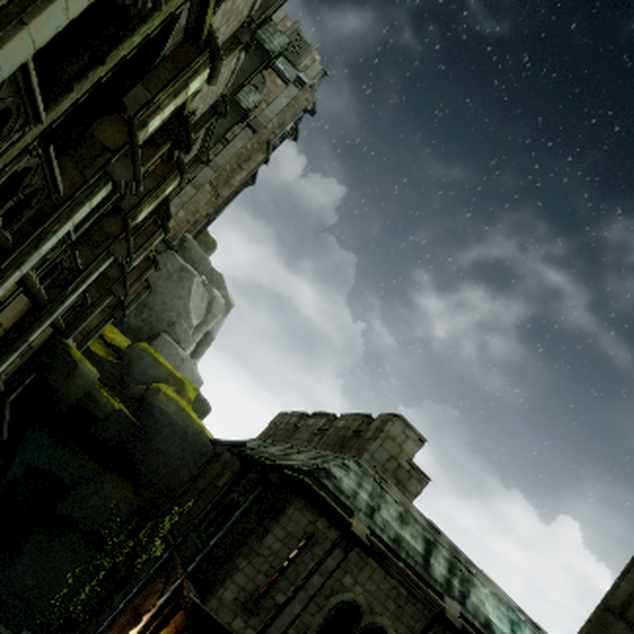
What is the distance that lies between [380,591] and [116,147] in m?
12.9

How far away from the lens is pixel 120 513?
84.3 feet

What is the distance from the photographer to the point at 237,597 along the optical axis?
50.8 ft

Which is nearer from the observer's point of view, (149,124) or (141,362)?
(149,124)

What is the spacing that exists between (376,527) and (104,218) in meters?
11.4

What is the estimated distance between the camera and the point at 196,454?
28047 mm

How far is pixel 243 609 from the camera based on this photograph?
15.5m

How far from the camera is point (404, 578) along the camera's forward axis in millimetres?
16732

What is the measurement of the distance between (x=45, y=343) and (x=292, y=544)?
39.5 feet

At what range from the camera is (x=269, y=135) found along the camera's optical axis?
43.4 metres

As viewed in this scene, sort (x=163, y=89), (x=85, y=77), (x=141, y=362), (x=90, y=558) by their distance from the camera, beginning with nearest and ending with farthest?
(x=85, y=77), (x=163, y=89), (x=90, y=558), (x=141, y=362)

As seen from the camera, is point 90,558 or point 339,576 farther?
point 90,558

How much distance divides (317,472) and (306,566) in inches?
101

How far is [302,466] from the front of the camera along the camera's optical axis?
59.7ft

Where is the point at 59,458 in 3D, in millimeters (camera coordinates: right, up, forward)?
(-11185, -6201, 25942)

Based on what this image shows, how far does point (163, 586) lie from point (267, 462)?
5293mm

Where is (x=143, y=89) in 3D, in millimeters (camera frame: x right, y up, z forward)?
(-3266, 4126, 12299)

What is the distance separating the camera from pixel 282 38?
3362 cm

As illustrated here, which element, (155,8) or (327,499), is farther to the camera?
(327,499)

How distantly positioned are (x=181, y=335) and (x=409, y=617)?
2431 centimetres

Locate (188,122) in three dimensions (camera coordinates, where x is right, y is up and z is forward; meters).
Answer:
(-3.12, 4.52, 15.75)

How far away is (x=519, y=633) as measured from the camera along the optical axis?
18.7 m

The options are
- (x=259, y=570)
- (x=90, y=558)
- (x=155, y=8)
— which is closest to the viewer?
(x=155, y=8)
